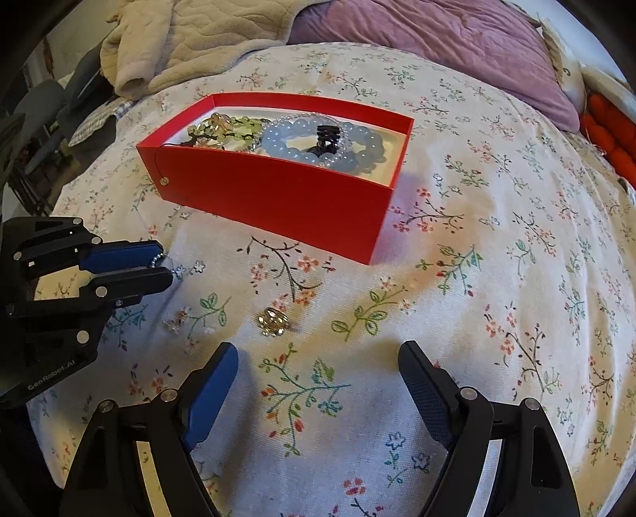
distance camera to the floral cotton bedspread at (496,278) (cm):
12.7
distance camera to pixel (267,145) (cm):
13.7
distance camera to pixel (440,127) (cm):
21.5
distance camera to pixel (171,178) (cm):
14.0
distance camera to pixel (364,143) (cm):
13.7
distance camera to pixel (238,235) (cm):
14.9
